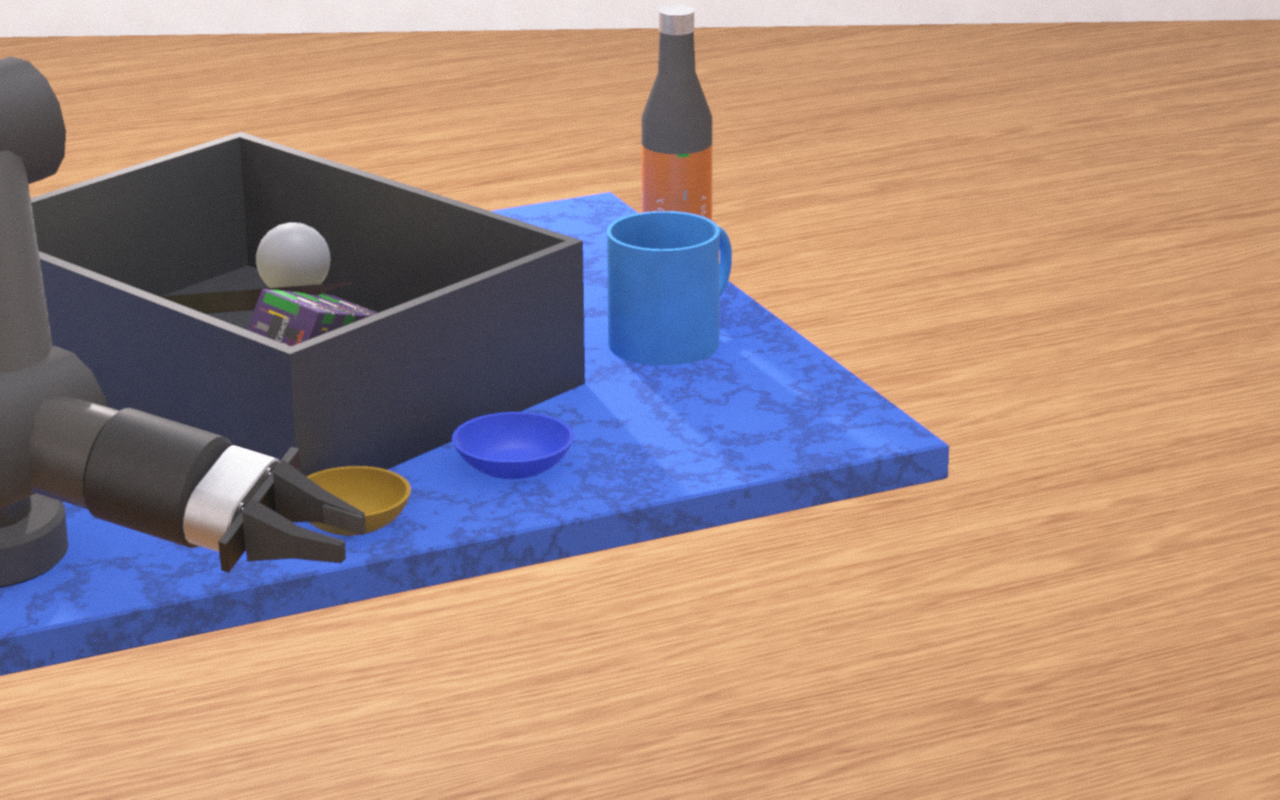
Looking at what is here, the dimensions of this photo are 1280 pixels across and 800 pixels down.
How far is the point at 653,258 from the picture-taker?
232.7 cm

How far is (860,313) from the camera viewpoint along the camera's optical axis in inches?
161.83

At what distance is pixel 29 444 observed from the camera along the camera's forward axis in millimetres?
1802

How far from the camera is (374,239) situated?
2.44 meters

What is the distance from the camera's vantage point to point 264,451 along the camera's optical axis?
84.06 inches

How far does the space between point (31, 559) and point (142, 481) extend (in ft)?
0.90

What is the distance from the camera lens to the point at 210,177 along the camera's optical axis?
2506 mm

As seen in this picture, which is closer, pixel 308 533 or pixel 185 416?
pixel 308 533

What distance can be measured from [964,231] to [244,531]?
275.1 cm

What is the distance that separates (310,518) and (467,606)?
5.008 ft

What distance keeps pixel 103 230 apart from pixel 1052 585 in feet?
4.39

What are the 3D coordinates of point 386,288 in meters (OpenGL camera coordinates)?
(-0.209, 0.092, -2.447)

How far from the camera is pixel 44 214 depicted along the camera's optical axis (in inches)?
93.84

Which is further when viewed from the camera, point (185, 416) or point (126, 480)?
point (185, 416)

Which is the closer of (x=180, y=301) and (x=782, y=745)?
(x=180, y=301)

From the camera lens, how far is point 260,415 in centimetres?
212.5

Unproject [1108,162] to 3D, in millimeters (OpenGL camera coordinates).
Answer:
(740, 375, -4687)
